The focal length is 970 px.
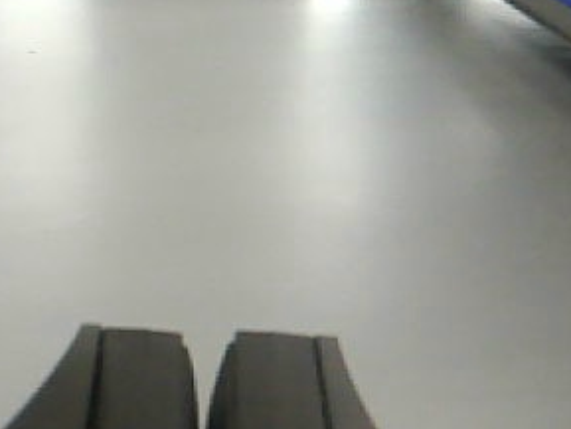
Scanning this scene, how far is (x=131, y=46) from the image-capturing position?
2.673 meters

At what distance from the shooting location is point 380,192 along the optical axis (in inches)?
80.34

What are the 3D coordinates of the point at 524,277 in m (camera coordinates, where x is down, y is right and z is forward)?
(0.112, 0.423, 1.811)

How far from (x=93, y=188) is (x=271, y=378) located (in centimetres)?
191.0

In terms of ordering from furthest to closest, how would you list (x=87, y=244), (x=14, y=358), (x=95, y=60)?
(x=95, y=60) → (x=87, y=244) → (x=14, y=358)

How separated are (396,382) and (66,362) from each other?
1461 millimetres

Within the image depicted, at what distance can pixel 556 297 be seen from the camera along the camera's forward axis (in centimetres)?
176.9

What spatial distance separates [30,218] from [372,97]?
956 millimetres

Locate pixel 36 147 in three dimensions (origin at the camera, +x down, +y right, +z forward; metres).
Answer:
(-0.150, -0.553, 2.127)

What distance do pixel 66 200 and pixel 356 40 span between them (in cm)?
114.5

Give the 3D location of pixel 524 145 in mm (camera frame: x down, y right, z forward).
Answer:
(-156, 529, 2253)

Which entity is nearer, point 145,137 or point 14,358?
point 14,358

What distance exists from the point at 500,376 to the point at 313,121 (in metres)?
0.902

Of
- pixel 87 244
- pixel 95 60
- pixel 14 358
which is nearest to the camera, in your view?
pixel 14 358

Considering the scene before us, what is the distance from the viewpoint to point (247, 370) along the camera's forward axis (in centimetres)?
11.8

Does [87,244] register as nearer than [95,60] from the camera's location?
Yes

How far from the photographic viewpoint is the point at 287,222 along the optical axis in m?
1.923

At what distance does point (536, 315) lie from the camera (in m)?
1.720

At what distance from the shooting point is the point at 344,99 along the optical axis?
2.424 metres

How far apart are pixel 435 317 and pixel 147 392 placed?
1609mm

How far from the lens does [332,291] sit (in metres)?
1.740

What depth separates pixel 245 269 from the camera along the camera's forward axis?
177.7 cm

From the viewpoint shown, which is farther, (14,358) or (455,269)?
(455,269)
